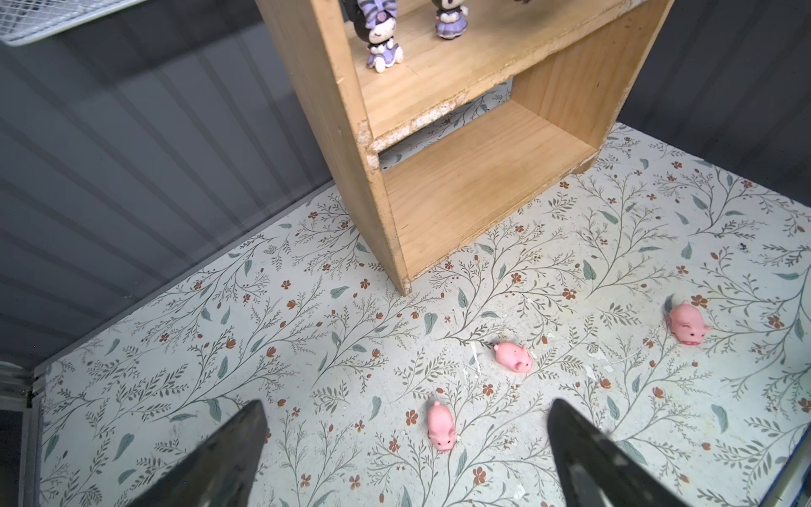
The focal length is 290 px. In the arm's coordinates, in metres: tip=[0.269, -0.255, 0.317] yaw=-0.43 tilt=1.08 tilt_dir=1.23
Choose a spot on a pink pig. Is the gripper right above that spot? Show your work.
Pink pig: pixel (685, 319)
Going straight down, the gripper lands at: (443, 451)
Error right in the picture ≈ 0.315 m
Error up in the picture ≈ 0.124 m
Picture right, in the arm's axes = (cos(yaw), sin(yaw)) = (cos(-0.43), sin(-0.43)) = (0.909, -0.417)
Picture up, in the arm's axes = (-sin(yaw), cos(yaw)) = (0.417, 0.909)
Move = error right * picture right + error up * picture up = 0.315 * (0.909, -0.417) + 0.124 * (0.417, 0.909) = (0.338, -0.019) m
Goal = tip + move = (0.269, -0.255) + (0.338, -0.019) = (0.607, -0.274) m
Distance to move = sqrt(0.338^2 + (-0.019)^2) = 0.339 m
Lined up (within 0.02 m)? 0.339 >= 0.02, so no
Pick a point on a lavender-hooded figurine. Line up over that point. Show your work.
Lavender-hooded figurine: pixel (381, 22)
Going straight down, the gripper lands at: (443, 451)
Error right in the picture ≈ -0.014 m
Error up in the picture ≈ 0.273 m
Picture right, in the arm's axes = (cos(yaw), sin(yaw)) = (cos(-0.43), sin(-0.43)) = (0.909, -0.417)
Picture up, in the arm's axes = (-sin(yaw), cos(yaw)) = (0.417, 0.909)
Move = error right * picture right + error up * picture up = -0.014 * (0.909, -0.417) + 0.273 * (0.417, 0.909) = (0.101, 0.254) m
Goal = tip + move = (0.269, -0.255) + (0.101, 0.254) = (0.370, -0.001) m
Distance to move = sqrt(0.101^2 + 0.254^2) = 0.273 m
Already lined up (within 0.02 m)? 0.273 >= 0.02, so no
